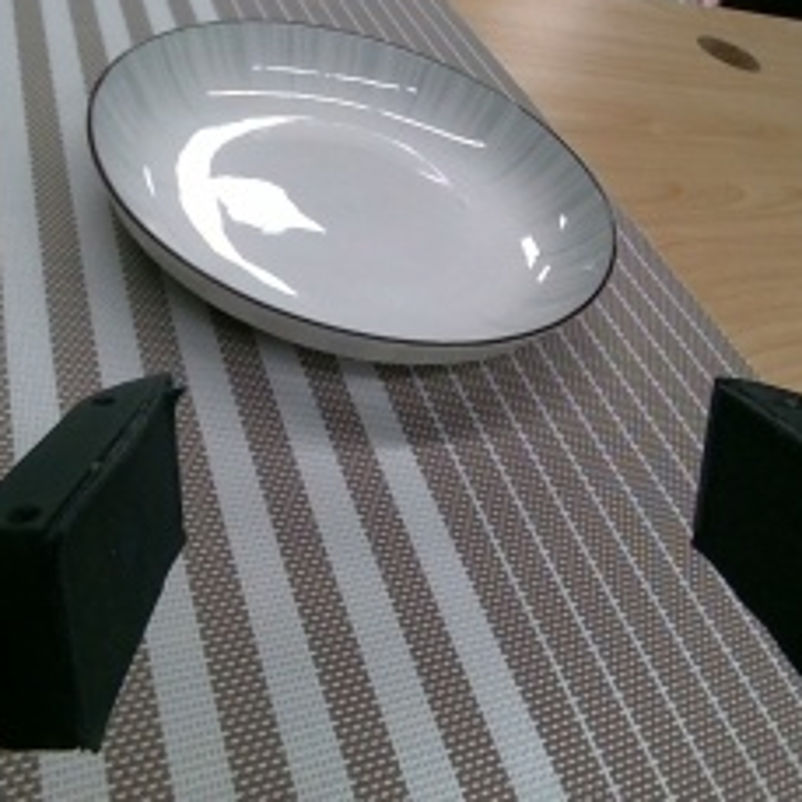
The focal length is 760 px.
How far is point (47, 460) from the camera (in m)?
0.075
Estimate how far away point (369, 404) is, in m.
0.222
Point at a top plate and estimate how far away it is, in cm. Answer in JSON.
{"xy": [344, 190], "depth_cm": 28.9}
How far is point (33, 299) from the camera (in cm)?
21.5
